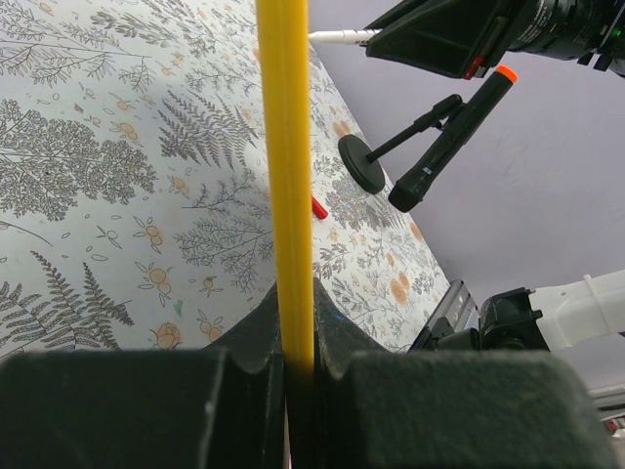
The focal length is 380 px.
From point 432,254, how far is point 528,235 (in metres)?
0.176

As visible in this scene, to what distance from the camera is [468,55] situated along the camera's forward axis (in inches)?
11.63

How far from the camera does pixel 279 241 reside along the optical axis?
6.6cm

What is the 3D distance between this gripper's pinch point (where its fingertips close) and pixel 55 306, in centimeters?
15.5

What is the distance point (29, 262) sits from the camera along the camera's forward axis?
8.43 inches

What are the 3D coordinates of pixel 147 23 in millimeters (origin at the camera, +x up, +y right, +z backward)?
(228, -167, -403)

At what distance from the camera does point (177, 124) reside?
36.3cm

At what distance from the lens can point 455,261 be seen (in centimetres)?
78.0

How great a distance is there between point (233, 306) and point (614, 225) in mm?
670

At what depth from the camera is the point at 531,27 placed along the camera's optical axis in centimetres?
29.3

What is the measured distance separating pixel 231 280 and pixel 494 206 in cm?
58.9

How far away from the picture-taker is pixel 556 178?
0.666 m

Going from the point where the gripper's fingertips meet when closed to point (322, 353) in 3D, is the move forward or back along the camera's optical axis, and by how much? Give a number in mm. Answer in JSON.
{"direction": "back", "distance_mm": 73}

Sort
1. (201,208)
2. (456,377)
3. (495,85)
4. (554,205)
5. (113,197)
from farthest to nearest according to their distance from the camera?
(554,205) > (495,85) > (201,208) > (113,197) > (456,377)

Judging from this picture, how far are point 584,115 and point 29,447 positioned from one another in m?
0.802

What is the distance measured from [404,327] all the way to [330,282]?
0.503 feet

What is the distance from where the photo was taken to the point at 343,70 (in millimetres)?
822

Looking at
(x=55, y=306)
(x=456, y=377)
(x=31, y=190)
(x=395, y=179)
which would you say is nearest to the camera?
(x=456, y=377)

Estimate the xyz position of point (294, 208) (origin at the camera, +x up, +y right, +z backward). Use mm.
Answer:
(5, -2, -62)

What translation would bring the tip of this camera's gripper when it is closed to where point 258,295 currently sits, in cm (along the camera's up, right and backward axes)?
(-3.2, -4.0, -18.9)

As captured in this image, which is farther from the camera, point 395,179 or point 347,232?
point 395,179

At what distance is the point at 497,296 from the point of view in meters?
0.503

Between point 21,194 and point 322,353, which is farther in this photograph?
point 21,194

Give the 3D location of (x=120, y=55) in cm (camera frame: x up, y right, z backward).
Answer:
(16.8, -16.9, -34.8)

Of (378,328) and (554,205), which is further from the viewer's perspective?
(554,205)

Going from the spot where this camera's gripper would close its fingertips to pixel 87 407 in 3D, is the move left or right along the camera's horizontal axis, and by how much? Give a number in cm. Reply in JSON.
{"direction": "left", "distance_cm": 1.7}

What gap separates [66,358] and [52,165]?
0.267 meters
